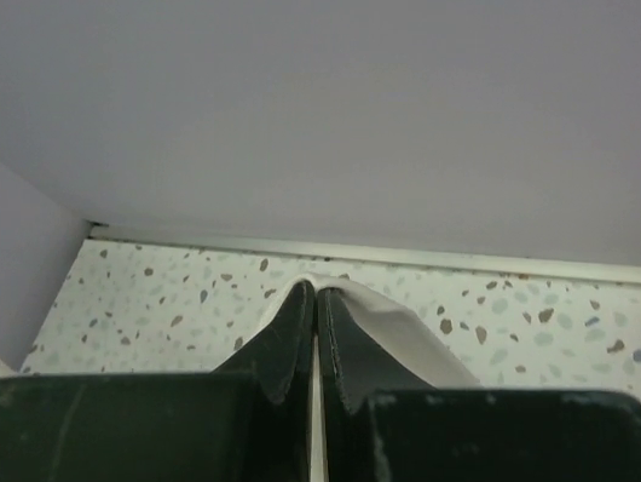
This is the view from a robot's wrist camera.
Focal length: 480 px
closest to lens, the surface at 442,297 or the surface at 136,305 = the surface at 442,297
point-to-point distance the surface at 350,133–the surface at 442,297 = 24.5 centimetres
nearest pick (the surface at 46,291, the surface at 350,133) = the surface at 350,133
